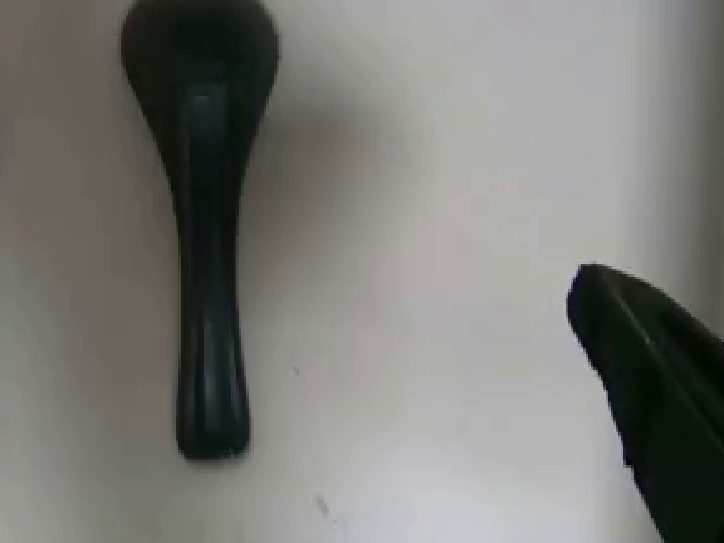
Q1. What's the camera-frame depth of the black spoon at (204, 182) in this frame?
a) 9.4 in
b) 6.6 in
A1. a)

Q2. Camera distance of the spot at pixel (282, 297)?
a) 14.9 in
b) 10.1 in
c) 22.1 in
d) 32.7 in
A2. b)

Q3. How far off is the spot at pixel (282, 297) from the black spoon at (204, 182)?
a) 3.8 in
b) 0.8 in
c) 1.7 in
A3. c)

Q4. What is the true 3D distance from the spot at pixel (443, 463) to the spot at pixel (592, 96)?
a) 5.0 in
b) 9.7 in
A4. a)

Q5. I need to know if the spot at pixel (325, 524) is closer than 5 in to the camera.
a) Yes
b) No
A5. b)

